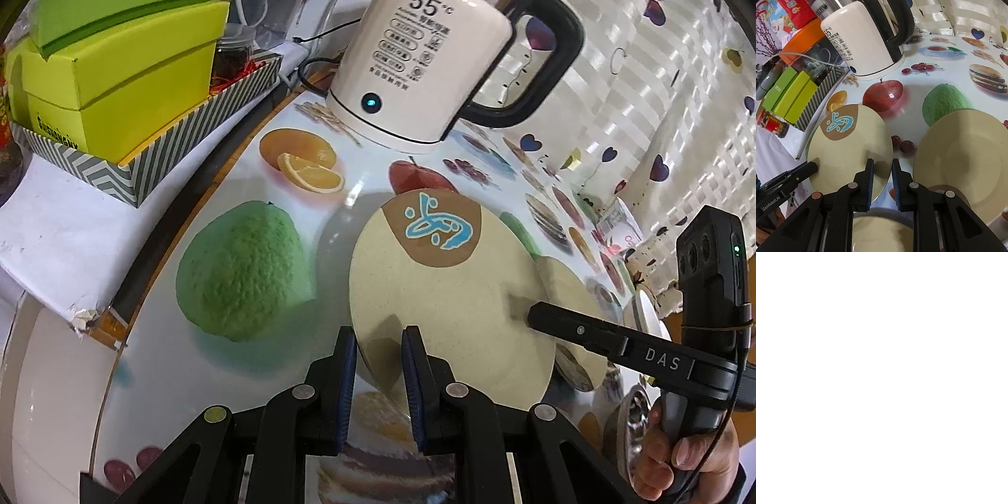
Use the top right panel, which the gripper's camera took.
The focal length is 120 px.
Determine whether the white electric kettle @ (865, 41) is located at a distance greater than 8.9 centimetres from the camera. Yes
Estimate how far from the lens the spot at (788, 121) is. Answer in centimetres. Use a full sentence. In this image, the depth of the spot at (788, 121) is roughly 29.7 centimetres.
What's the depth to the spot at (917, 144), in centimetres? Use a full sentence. The spot at (917, 144) has a depth from the camera of 15.5 centimetres.
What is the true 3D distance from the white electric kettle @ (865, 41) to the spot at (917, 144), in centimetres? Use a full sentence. As the crow flies, the white electric kettle @ (865, 41) to the spot at (917, 144) is 20.3 centimetres.
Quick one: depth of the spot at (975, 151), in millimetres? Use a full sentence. The range from the camera to the spot at (975, 151) is 110 millimetres.
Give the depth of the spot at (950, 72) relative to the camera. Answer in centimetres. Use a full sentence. From where the picture was taken, the spot at (950, 72) is about 19.0 centimetres away.
